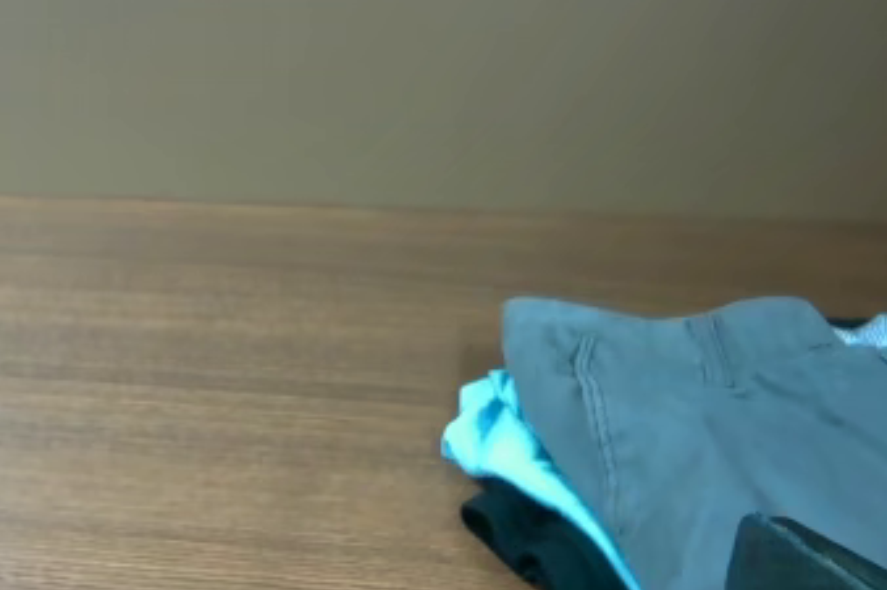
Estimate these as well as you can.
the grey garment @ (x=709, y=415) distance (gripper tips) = 11.6 inches
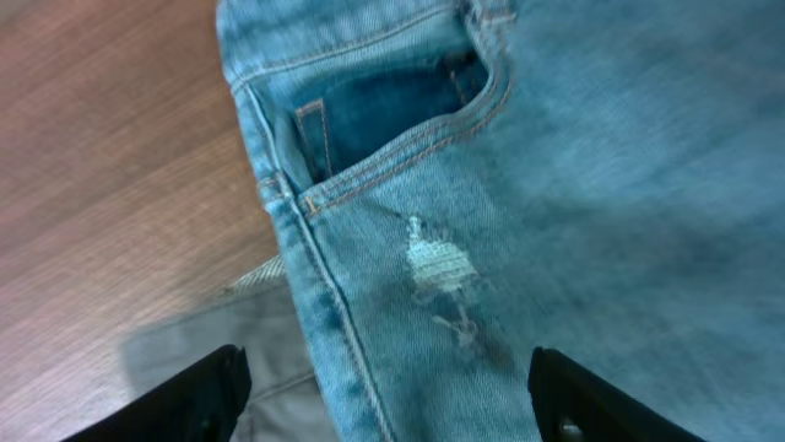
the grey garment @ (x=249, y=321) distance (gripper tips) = 2.7 inches
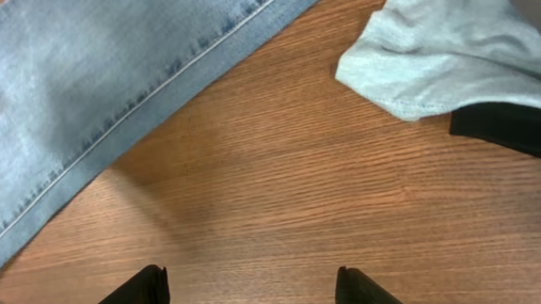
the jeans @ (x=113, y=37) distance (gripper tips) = 10.0 inches
